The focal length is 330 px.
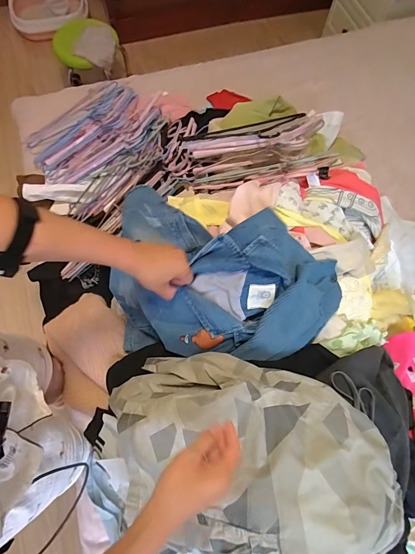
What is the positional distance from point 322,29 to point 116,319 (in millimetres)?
2194

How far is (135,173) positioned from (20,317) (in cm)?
114.6

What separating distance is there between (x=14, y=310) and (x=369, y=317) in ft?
5.28

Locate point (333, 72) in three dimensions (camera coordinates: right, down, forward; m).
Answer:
(0.482, -0.780, 1.261)

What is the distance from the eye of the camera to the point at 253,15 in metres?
2.00

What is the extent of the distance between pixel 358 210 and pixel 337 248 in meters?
0.13

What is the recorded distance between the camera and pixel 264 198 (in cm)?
64.1

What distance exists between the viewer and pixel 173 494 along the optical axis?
376 millimetres

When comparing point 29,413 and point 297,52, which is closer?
point 29,413

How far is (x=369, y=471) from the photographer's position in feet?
1.67

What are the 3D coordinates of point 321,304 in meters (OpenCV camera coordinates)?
(0.220, 0.052, 0.636)

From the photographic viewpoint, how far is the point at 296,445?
0.51 metres

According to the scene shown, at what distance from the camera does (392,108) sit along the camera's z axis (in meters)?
1.24

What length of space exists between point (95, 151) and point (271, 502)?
98.7cm

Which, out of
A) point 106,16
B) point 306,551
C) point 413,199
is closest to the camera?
point 306,551

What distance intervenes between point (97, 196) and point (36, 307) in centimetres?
96.2

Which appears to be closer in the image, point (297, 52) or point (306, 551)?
point (306, 551)

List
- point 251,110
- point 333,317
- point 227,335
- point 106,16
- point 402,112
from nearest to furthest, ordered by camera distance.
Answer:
point 227,335 < point 333,317 < point 251,110 < point 402,112 < point 106,16

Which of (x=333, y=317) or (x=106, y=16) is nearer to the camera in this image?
(x=333, y=317)

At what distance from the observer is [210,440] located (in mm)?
421

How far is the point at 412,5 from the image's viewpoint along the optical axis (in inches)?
59.30

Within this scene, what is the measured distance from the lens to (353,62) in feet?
4.17

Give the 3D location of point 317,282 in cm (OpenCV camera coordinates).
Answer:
(21.4, 1.1, 63.9)
